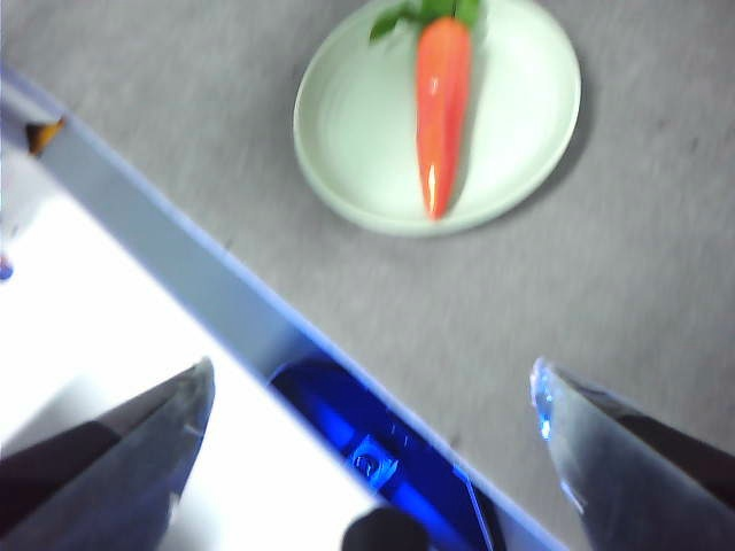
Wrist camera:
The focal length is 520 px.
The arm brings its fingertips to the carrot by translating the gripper 4 centimetres to the right, 5 centimetres up and 25 centimetres forward.
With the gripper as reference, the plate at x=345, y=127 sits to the left.
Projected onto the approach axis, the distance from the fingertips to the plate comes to 30 centimetres.
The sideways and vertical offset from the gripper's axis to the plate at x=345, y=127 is 2 centimetres to the left and 3 centimetres up.
